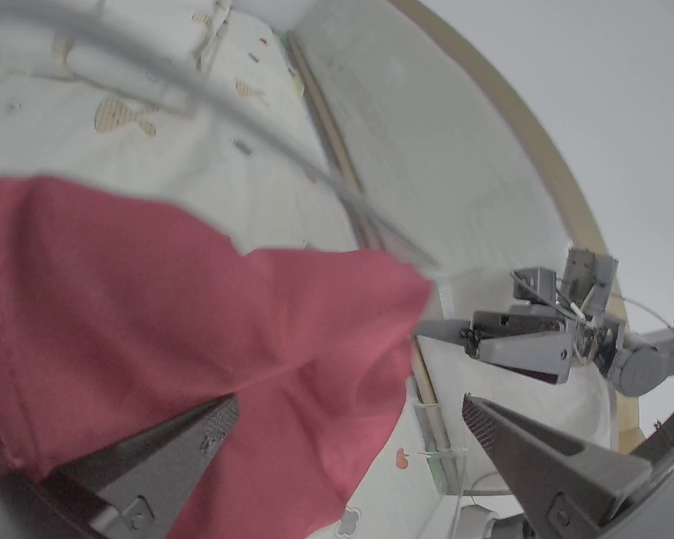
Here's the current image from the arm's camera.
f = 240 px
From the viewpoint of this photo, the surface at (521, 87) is 36.9 centimeters away.
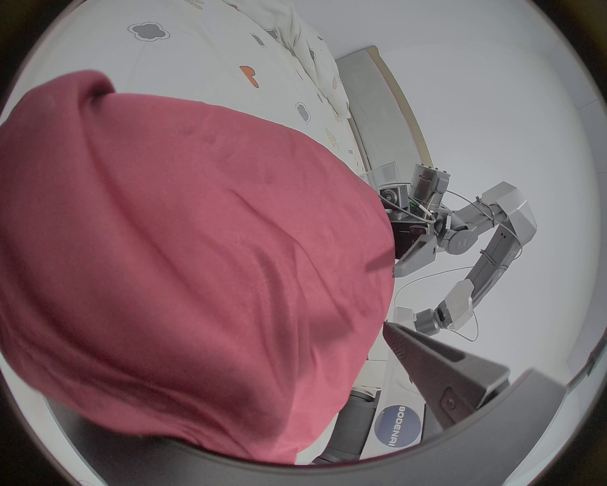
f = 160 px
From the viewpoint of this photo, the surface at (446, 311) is 34.8 centimeters away.
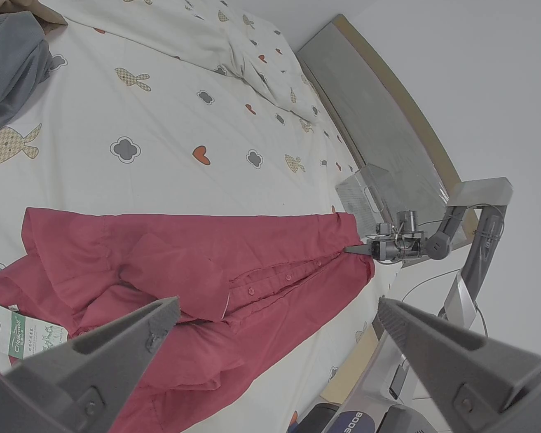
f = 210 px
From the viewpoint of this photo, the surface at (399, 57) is 91.5 centimeters away.
